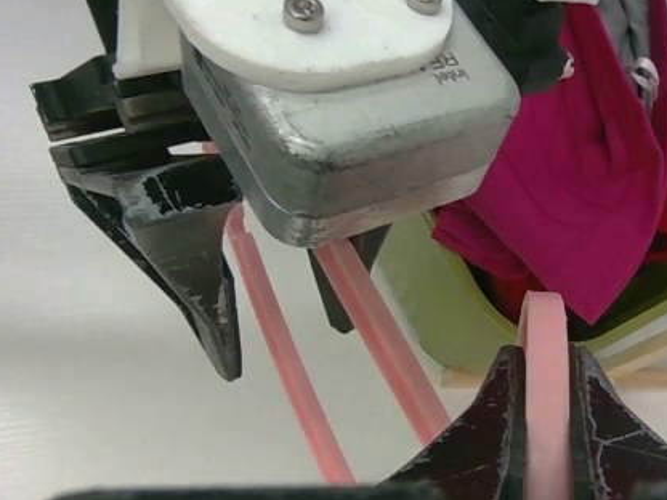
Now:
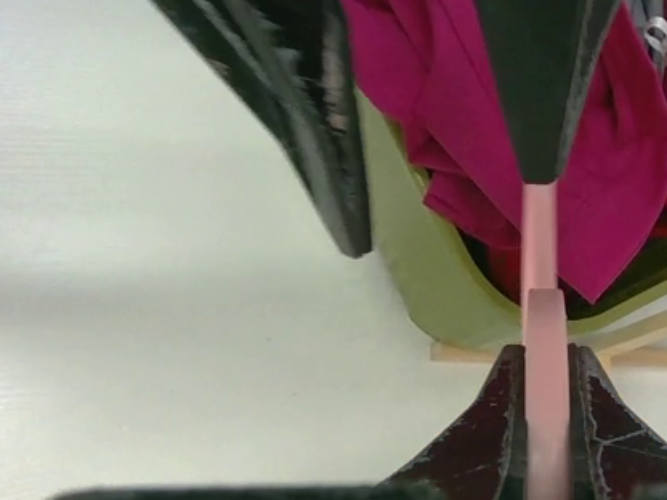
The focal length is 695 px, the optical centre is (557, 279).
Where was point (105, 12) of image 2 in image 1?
hidden
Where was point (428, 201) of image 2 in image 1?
[437, 235]
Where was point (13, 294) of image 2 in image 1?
[51, 336]
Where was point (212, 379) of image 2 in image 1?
[236, 410]
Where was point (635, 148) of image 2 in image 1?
[628, 178]
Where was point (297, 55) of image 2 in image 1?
moved
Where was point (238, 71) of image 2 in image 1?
moved
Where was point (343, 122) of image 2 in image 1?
moved
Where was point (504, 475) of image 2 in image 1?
on the gripper
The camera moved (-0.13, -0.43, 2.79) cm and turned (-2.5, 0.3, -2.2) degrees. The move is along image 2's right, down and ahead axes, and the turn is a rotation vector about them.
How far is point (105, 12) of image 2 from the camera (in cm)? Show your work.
Same point in image 1: hidden, so can't triangulate
Depth by eye ≈ 50.0 cm
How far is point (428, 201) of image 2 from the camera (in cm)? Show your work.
Same point in image 1: (437, 235)
Lens distortion: small
Without the rotation = (437, 235) rotated by (2.5, -0.3, 2.2) degrees = (435, 200)
Disparity in x = 435 − 428 = 7 px, too small to triangulate
Depth by eye ≈ 39.1 cm
